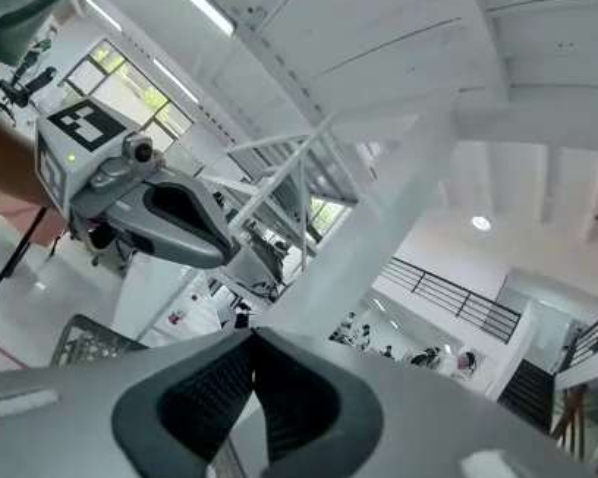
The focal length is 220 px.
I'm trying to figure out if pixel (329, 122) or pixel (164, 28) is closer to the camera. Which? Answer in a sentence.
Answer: Of pixel (329, 122) and pixel (164, 28), the lower depth value goes to pixel (329, 122).
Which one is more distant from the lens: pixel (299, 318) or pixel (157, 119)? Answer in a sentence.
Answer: Of the pair pixel (299, 318) and pixel (157, 119), the one farther out is pixel (157, 119).
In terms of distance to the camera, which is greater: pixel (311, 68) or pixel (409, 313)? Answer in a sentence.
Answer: Between pixel (311, 68) and pixel (409, 313), the greater distance from the camera belongs to pixel (409, 313).
